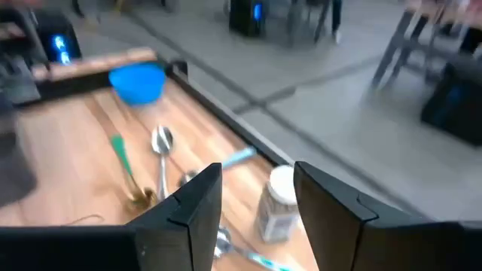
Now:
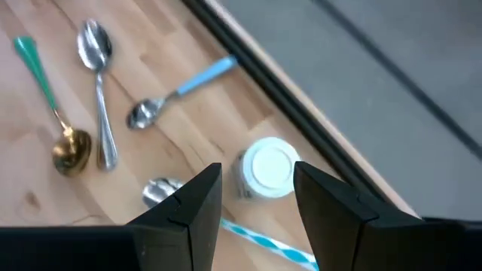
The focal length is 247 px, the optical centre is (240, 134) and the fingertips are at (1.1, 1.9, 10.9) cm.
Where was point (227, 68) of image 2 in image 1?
[248, 155]
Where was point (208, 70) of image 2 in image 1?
[235, 156]
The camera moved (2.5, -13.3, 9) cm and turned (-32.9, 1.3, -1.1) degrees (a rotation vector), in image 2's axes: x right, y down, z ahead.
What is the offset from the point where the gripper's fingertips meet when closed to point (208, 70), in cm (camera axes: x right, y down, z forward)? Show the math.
Match in image 1: (235, 156)
Lens distortion: small
With the camera's turn undone = (235, 156) rotated by (32.9, -1.3, 1.1) degrees = (229, 3)
Shift in y = 3 - 70 = -67 px
Pixels from centre = 3 - 134 = -131 px
Depth = (focal length * move down - pixels from centre * move ahead) / shift = (247 * (-13.3) - (-131) * 9) / (-67) = (-3285.1 - (-1179)) / (-67) = -2106.1 / (-67) = 31.4 cm
Right of the camera = (x - centre x) * depth / focal length = (208 - 240) * 31.4 / 247 = -4.1 cm
Down from the camera = (y - centre y) * depth / focal length = (70 - 134) * 31.4 / 247 = -8.1 cm
From the fingertips = (right, down, depth) - fingertips = (-4.1, -8.1, 31.4) - (1.1, 1.9, 10.9) = (-5.2, -10.0, 20.5) cm
Between the fingers? no
